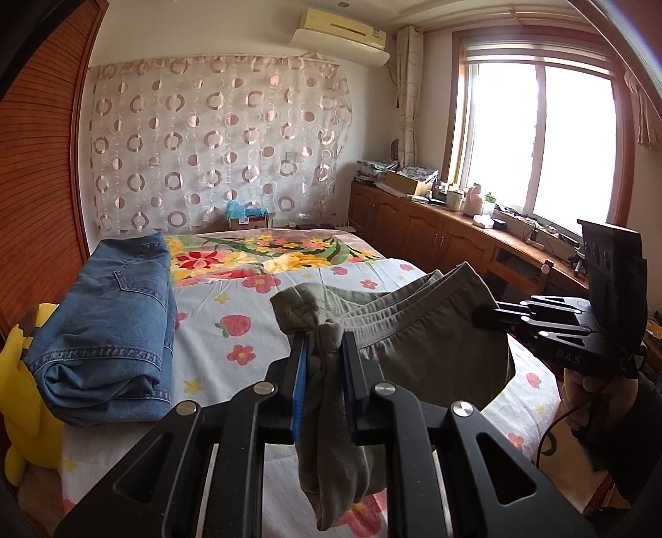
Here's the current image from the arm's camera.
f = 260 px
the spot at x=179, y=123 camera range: 131.9 centimeters.
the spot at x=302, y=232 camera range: 141.7 centimeters.
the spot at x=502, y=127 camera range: 120.5 centimeters.
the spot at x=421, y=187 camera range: 161.5 centimeters.
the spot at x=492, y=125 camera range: 127.2 centimeters.
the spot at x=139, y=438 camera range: 15.1 centimeters.
